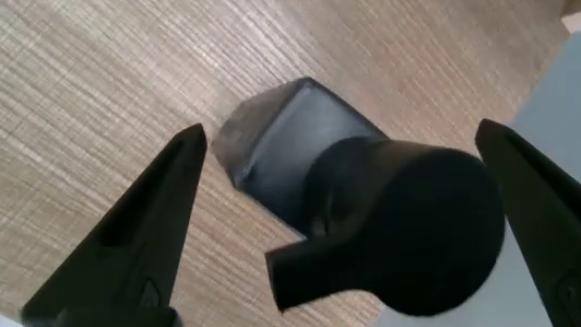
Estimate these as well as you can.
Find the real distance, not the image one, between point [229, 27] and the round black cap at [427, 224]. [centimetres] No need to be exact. 16
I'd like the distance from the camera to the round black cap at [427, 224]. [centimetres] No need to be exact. 6
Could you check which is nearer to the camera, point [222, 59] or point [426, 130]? point [222, 59]
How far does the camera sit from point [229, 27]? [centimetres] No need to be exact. 19
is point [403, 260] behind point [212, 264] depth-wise no
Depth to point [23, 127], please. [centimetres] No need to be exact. 17
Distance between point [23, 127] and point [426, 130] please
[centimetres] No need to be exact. 22
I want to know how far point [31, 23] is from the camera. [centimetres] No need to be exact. 17
